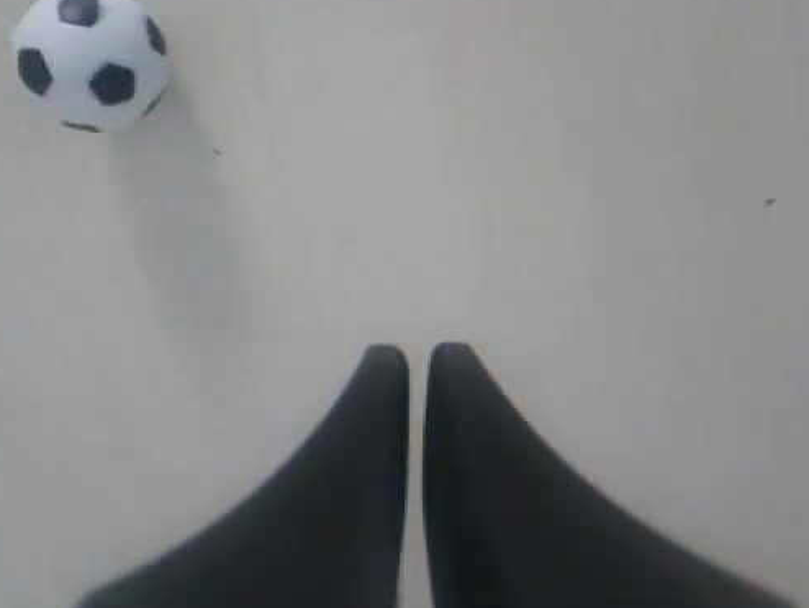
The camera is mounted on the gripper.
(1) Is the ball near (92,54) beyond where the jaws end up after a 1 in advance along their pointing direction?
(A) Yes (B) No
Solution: (A)
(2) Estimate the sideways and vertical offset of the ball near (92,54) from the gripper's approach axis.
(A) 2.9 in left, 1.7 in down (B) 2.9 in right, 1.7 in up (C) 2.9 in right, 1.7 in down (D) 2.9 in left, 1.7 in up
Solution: (D)
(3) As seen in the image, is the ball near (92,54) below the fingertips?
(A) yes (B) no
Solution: (B)
